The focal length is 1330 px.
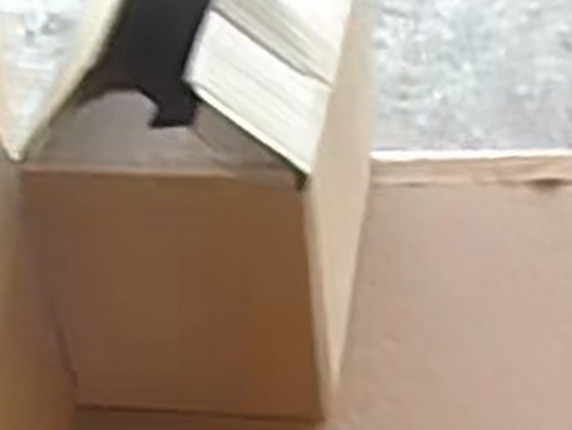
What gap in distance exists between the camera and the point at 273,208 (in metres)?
0.583

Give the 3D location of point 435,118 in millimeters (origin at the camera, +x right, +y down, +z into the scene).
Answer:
(240, -154, 2131)

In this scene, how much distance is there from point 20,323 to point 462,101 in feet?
5.404

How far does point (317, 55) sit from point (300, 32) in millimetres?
14

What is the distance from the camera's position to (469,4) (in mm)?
2404

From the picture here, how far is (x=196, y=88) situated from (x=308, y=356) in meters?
0.158

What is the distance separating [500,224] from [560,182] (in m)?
0.054

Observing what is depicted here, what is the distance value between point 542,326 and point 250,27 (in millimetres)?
235

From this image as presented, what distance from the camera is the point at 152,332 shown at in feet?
2.142

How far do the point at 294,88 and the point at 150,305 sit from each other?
0.130m

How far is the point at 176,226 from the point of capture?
61.1 cm

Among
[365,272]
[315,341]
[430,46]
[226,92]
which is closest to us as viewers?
[226,92]

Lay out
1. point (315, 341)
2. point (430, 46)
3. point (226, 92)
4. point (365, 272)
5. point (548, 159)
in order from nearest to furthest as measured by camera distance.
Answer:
point (226, 92)
point (315, 341)
point (365, 272)
point (548, 159)
point (430, 46)

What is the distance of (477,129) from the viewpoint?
2121mm

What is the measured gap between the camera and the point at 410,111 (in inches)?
84.02

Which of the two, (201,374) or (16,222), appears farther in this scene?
(201,374)

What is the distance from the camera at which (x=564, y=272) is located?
2.413 feet

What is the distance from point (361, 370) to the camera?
0.690 meters

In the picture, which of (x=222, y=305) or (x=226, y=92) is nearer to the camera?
(x=226, y=92)

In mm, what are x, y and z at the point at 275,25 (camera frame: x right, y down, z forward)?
(-5, -87, 612)

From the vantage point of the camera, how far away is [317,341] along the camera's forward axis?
633mm

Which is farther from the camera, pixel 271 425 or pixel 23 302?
pixel 271 425

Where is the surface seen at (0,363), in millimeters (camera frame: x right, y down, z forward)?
(-119, 62, 556)
